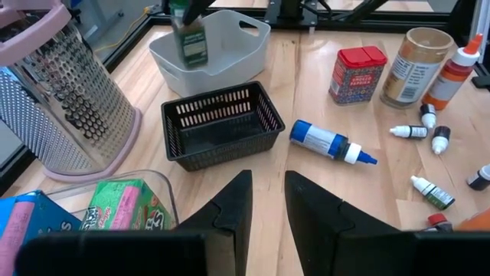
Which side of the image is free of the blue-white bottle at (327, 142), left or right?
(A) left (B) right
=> A
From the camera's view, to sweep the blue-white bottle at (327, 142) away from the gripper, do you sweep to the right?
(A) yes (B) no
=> A
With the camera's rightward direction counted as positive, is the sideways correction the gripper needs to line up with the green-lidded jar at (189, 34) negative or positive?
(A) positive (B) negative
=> B
